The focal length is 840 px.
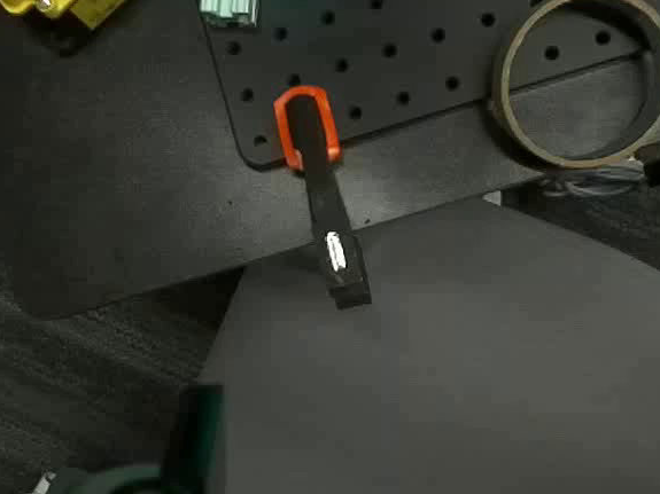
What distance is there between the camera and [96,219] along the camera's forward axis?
1.650 feet

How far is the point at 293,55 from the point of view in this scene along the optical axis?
0.480 metres

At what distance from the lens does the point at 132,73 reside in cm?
49.8

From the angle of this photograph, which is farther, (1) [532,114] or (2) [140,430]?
(2) [140,430]

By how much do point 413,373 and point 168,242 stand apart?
0.297 metres

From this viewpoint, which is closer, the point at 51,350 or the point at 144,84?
the point at 144,84

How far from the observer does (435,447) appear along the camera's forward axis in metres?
0.716

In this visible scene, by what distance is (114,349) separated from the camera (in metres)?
1.298

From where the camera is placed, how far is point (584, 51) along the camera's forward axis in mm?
466

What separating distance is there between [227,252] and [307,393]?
0.878ft

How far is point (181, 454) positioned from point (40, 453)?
129.5 cm

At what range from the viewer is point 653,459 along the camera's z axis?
0.699 meters

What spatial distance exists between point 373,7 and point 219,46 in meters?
0.089

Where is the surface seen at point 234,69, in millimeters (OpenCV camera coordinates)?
(-55, -101, 484)

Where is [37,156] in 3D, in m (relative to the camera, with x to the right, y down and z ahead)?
(-0.177, -0.055, 0.506)

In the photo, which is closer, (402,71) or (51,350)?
(402,71)

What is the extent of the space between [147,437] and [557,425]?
77.0 cm

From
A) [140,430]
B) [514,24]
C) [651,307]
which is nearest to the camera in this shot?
[514,24]

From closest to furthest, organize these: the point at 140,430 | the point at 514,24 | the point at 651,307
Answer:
the point at 514,24 → the point at 651,307 → the point at 140,430

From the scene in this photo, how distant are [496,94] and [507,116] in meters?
0.016

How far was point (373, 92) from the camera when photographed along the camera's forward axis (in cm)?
47.6

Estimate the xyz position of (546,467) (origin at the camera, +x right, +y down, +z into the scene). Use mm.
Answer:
(181, 186, 705)

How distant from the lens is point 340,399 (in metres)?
0.725
